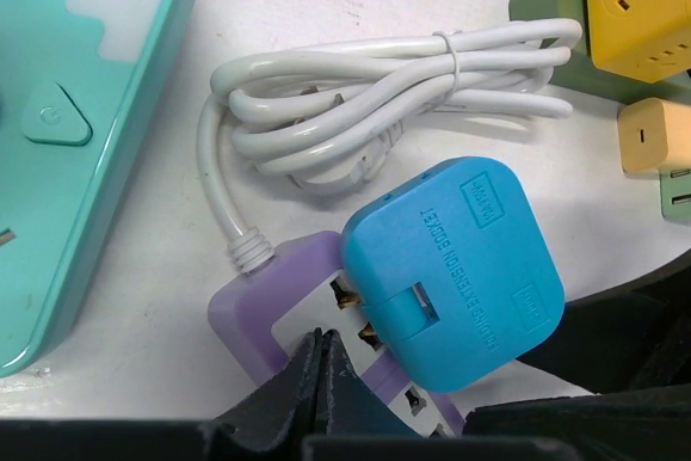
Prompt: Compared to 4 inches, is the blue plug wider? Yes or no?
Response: No.

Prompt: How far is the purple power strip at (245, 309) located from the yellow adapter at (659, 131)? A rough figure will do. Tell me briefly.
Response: Close to 11 inches.

